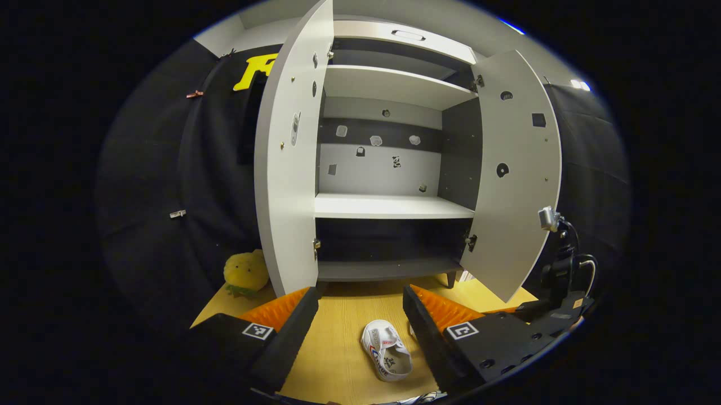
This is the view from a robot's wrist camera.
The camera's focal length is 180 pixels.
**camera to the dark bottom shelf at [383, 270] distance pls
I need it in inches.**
17.9

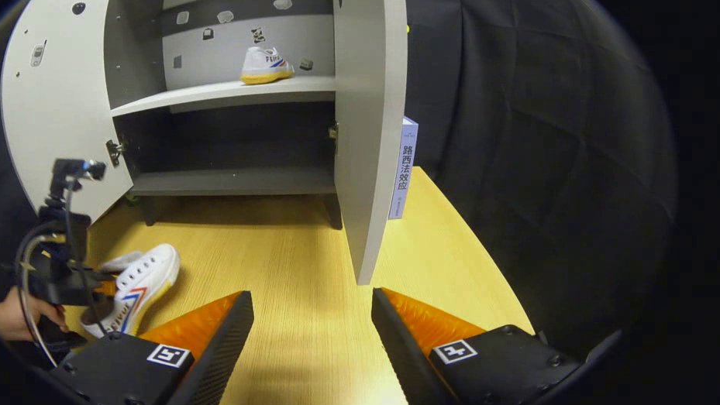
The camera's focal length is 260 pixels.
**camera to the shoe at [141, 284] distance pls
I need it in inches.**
8.9

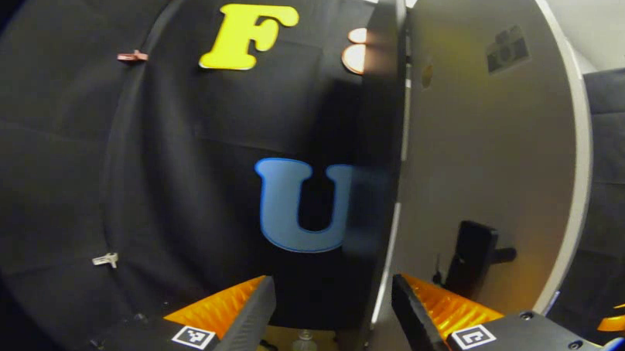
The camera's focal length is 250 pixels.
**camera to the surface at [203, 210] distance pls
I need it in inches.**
26.4

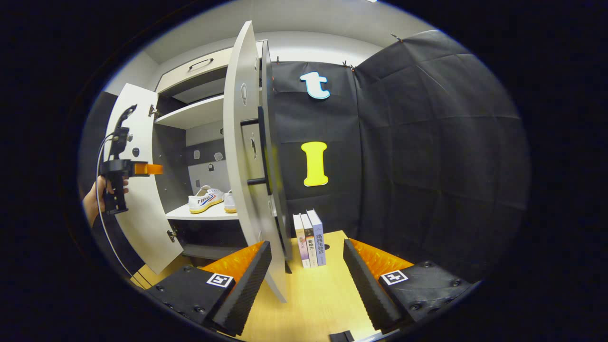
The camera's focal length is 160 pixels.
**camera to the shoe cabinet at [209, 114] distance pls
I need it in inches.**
20.4

